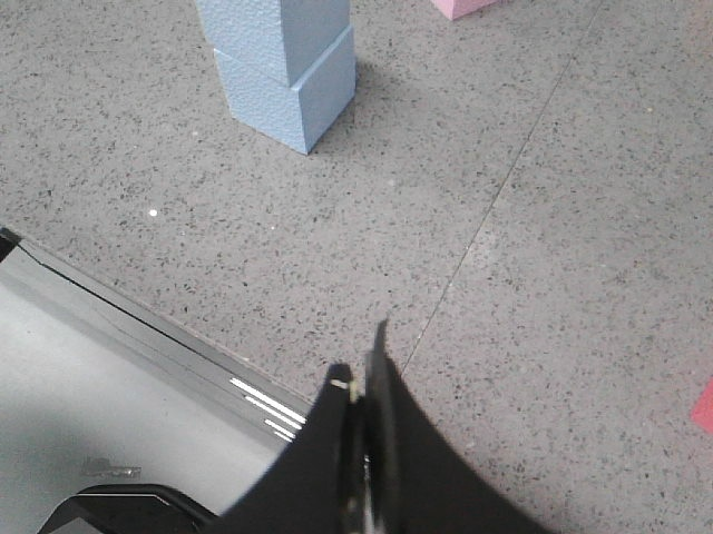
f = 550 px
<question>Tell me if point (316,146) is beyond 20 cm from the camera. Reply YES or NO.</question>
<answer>YES</answer>
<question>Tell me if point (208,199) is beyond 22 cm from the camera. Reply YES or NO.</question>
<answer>YES</answer>
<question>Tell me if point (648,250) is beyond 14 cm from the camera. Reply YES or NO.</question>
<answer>YES</answer>
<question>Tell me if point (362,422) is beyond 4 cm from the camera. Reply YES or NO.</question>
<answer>YES</answer>
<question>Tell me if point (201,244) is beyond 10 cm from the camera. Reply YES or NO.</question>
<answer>YES</answer>
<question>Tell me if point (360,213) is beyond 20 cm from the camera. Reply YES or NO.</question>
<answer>YES</answer>
